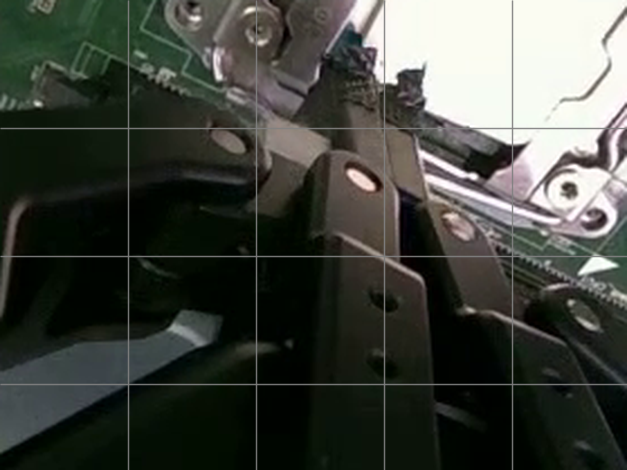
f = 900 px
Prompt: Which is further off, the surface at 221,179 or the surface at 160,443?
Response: The surface at 221,179.

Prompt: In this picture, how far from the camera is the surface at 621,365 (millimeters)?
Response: 112 mm.

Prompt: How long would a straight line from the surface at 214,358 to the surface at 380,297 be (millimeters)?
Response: 19 mm.

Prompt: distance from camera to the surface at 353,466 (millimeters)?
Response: 70 mm.

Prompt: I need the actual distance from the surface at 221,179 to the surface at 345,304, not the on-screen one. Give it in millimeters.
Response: 25 mm.

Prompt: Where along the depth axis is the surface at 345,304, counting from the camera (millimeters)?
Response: 89 mm.

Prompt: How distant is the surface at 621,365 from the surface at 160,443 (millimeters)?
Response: 63 mm.

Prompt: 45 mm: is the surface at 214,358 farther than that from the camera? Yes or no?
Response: Yes.

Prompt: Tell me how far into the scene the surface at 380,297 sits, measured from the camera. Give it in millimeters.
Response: 95 mm.

